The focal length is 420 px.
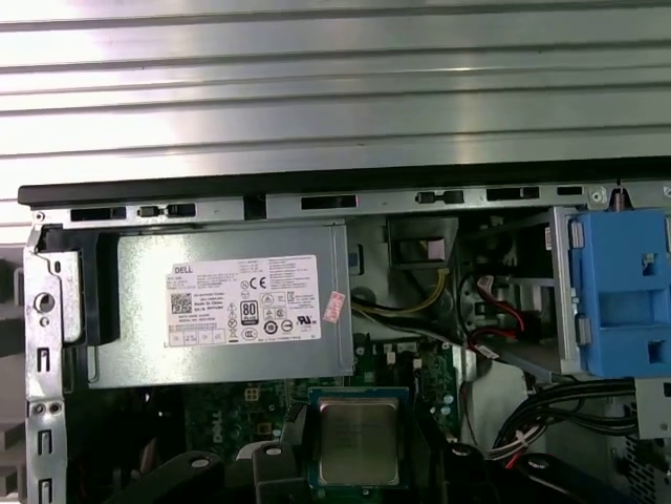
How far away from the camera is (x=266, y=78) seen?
37.6cm

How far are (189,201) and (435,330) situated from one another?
0.233 metres

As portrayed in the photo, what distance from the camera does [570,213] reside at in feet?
0.697

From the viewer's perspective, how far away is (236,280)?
0.210 meters

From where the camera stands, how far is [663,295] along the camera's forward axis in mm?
203

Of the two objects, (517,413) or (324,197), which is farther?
(517,413)

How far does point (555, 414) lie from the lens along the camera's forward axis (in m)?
0.285

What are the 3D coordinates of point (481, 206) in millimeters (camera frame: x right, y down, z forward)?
(73, -25, 205)

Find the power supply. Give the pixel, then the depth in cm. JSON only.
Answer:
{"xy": [221, 305], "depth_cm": 20.9}

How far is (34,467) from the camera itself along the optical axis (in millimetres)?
190

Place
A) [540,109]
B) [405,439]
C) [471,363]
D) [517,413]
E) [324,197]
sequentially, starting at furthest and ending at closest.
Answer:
[540,109], [471,363], [517,413], [324,197], [405,439]

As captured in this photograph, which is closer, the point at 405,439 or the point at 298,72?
the point at 405,439

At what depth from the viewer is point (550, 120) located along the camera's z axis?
1.252ft

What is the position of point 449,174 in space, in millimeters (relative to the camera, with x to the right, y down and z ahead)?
(56, -40, 202)

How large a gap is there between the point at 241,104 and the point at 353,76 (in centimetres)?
10.5

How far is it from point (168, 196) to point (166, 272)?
3.8 cm

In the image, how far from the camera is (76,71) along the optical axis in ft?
1.223

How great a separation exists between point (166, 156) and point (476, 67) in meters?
0.295
